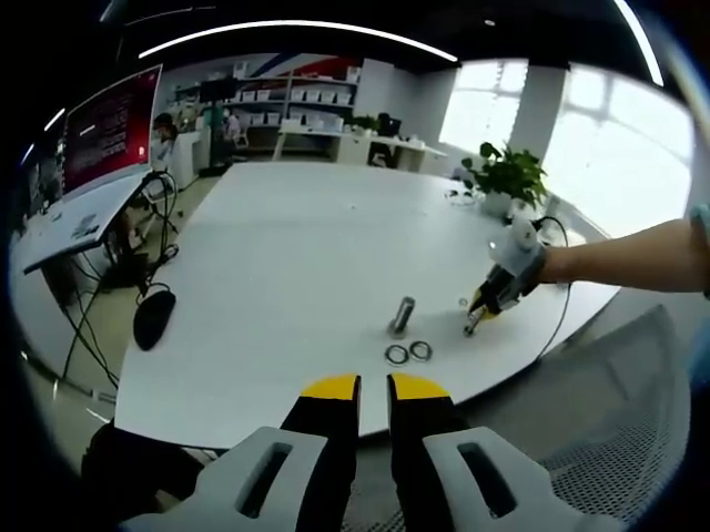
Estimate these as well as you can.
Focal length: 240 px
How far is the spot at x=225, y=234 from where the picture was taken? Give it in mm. Approx. 473 mm
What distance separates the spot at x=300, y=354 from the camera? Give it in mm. Approx. 291 mm
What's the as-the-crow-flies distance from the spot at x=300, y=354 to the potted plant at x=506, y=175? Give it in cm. Approx. 103.5 cm
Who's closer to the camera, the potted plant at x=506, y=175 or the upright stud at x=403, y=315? The upright stud
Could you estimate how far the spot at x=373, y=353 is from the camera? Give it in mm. Approx. 315 mm
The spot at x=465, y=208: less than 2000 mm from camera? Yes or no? Yes
